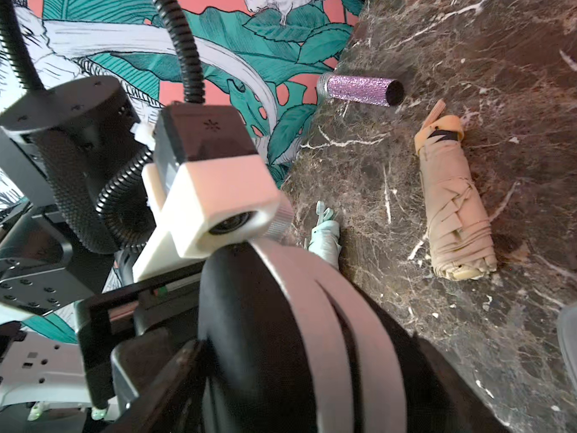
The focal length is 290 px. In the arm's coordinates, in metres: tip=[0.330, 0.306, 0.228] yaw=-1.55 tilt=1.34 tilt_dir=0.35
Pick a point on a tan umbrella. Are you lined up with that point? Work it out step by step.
Tan umbrella: at (455, 201)
Spot straight below the gripper: (564, 406)
Gap right in the image: about 0.000 m
Gap up in the image: about 0.142 m
Image right, in the arm's axes = (cos(yaw), sin(yaw)) = (cos(-1.55), sin(-1.55)) = (0.021, -1.000)
Image up, in the arm's axes = (-sin(yaw), cos(yaw)) = (1.000, 0.021)
Move = gap right * image right + gap up * image up = 0.000 * (0.021, -1.000) + 0.142 * (1.000, 0.021) = (0.142, 0.003) m
Goal = tip + move = (0.330, 0.306) + (0.142, 0.003) = (0.472, 0.309) m
Distance to move = sqrt(0.142^2 + 0.003^2) = 0.142 m
Lined up (within 0.02 m)? 0.142 >= 0.02, so no
